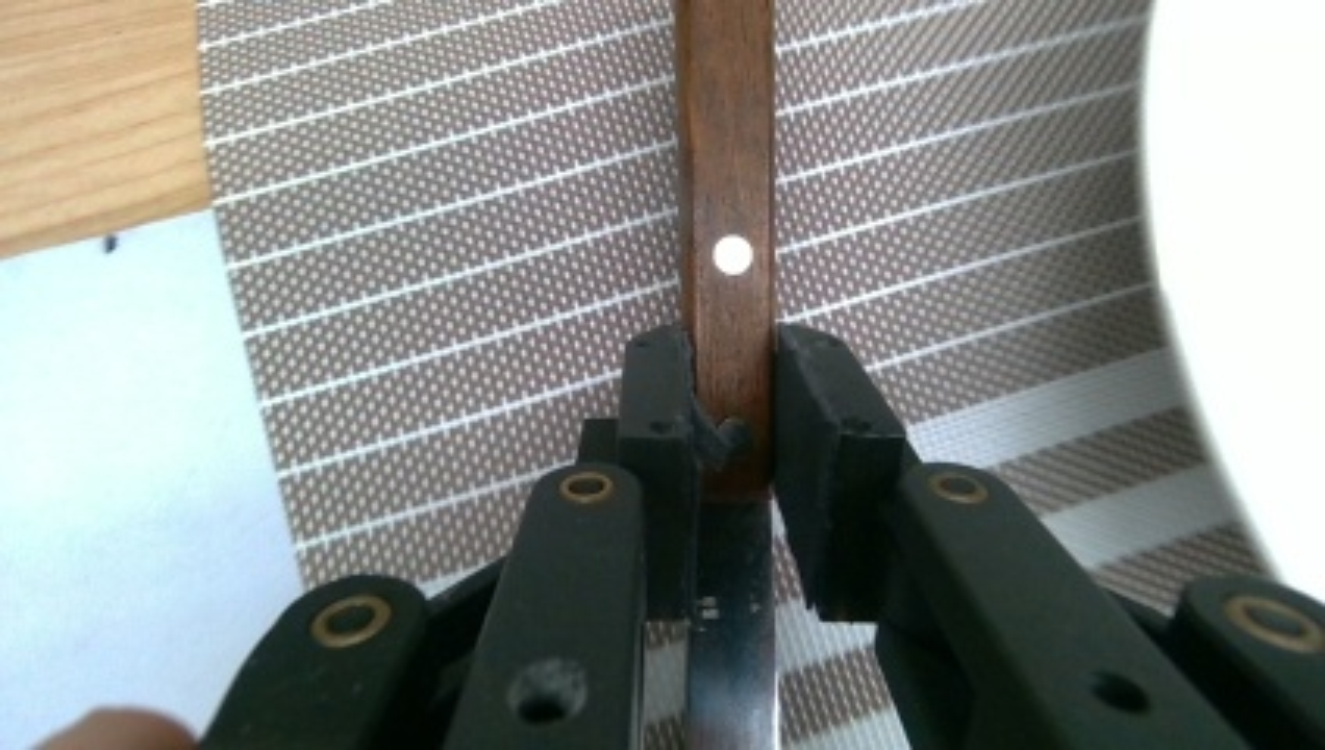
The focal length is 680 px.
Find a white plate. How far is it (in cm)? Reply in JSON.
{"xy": [1235, 54], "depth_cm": 10.1}
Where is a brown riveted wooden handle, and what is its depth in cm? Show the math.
Position in the image: (720, 292)
Edges: (682, 250), (773, 250)
Apparent span = 773 − 682 = 91 px
Actual span ≈ 1.3 cm
Distance from the camera = focal length × actual span ÷ apparent span = 680 × 1.3 ÷ 91 = 9.7 cm
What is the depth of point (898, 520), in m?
0.073
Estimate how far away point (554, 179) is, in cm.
12.6
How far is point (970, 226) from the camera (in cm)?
12.8
